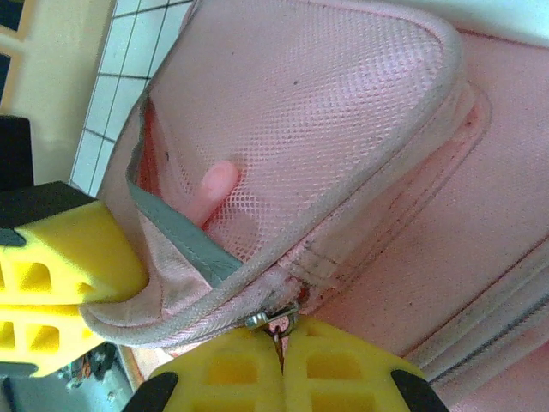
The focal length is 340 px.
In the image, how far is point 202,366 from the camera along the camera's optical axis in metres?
0.067

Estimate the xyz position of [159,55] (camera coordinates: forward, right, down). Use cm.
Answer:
(45.0, -15.4, -20.6)

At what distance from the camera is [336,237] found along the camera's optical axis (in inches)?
3.28

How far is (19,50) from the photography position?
584 mm

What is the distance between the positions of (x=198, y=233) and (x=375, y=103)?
6.4 centimetres

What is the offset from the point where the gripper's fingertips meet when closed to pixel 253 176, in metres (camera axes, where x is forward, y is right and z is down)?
(0.015, -0.009, -0.045)

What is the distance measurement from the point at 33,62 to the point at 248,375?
74.0cm

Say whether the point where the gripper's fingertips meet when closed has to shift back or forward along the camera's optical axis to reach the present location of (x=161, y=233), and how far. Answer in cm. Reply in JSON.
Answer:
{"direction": "forward", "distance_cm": 2.1}

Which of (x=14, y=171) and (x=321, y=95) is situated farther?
(x=14, y=171)

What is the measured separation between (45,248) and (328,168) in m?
0.087

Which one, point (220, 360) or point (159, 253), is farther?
point (159, 253)

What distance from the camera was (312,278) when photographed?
0.279ft

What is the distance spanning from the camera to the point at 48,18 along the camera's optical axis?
1.952 feet

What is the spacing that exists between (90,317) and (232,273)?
55mm

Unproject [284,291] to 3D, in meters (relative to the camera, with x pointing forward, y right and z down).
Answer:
(0.082, 0.002, 0.020)

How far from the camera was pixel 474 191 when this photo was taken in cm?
10.3

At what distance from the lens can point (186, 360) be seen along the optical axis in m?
0.068

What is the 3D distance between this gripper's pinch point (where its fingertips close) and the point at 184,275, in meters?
0.033

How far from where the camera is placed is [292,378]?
0.061 metres

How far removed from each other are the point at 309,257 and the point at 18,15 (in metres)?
0.742

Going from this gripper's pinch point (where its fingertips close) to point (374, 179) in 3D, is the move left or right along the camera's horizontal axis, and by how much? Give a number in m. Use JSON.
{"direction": "right", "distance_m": 0.022}

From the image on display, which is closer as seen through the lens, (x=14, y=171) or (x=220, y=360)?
(x=220, y=360)

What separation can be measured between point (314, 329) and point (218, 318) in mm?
23

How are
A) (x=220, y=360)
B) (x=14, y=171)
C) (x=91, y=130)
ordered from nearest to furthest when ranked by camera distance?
(x=220, y=360)
(x=14, y=171)
(x=91, y=130)

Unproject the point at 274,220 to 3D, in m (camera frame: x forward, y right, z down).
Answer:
(0.096, 0.000, 0.003)

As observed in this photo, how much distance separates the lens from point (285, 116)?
4.35 inches

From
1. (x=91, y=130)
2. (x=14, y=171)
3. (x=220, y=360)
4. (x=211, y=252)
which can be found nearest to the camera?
(x=220, y=360)
